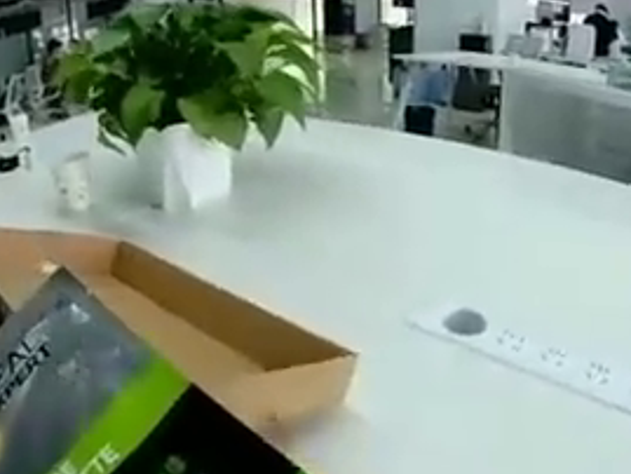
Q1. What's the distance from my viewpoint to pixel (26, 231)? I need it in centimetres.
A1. 40.2

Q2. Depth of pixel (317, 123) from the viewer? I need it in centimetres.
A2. 119.2

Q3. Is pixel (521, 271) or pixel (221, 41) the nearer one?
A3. pixel (521, 271)

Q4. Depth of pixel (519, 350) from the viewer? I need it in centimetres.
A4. 38.4

